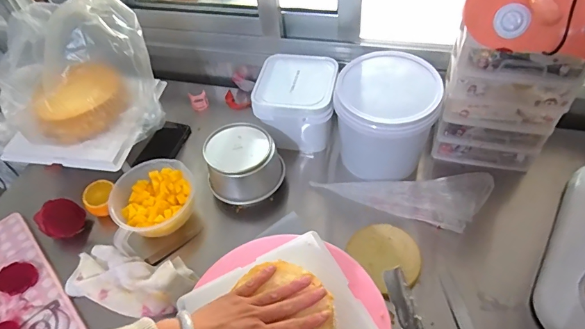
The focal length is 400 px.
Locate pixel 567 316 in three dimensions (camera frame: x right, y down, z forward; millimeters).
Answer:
(426, 236, 613)

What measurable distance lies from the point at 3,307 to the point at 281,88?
650mm

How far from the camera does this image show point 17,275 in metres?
0.74

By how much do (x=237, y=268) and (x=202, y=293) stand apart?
0.198ft

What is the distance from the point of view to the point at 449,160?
856 mm

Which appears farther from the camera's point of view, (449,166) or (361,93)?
(449,166)

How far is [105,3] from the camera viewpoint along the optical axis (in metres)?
0.75

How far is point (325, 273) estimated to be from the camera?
1.874 ft

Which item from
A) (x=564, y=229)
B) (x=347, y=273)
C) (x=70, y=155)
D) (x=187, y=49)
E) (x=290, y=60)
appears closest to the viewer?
(x=347, y=273)

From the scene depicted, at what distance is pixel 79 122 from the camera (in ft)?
2.55

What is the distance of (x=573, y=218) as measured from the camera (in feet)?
2.31

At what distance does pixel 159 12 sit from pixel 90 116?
286 mm

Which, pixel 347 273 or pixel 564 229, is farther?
pixel 564 229

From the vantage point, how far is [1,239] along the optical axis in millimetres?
796

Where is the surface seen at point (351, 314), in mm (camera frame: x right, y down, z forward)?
(79, 202, 534)

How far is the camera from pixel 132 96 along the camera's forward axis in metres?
0.82

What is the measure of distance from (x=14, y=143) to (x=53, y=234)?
0.21 m

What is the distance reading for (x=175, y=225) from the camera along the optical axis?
2.417 feet

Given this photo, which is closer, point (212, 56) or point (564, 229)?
point (564, 229)

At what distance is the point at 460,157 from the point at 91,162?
0.76m

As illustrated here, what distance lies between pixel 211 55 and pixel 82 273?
1.929 feet

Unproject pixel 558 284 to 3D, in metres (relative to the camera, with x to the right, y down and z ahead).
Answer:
(0.442, 0.198, 0.655)

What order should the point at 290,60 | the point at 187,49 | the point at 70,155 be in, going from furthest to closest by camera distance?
the point at 187,49 > the point at 290,60 > the point at 70,155
